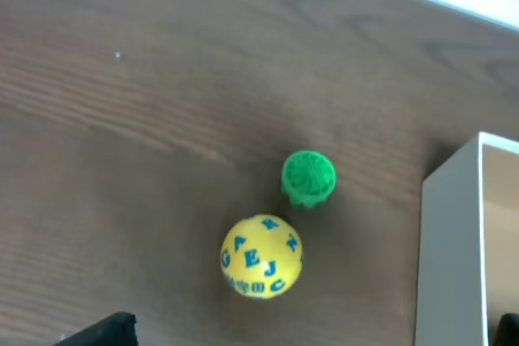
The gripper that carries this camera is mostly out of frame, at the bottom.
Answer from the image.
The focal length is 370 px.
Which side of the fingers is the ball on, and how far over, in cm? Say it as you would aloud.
Three centimetres to the left
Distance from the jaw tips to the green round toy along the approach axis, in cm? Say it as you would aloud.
Twenty-six centimetres
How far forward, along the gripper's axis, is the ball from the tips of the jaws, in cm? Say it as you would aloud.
Sixteen centimetres
